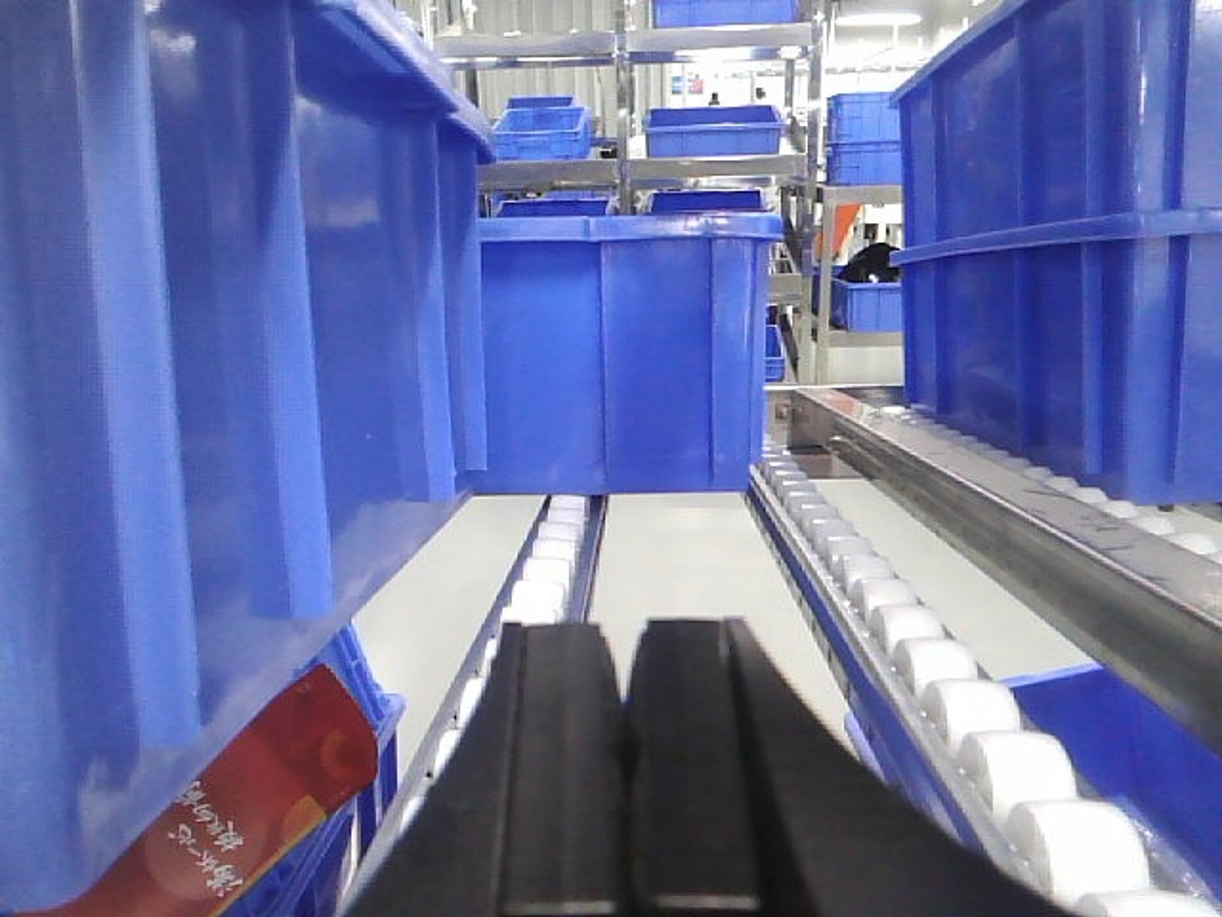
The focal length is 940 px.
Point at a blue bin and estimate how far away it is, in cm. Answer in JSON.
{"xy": [621, 319], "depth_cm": 57.5}
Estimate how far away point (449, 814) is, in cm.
7.8
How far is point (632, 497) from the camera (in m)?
0.603
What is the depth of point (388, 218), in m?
0.349
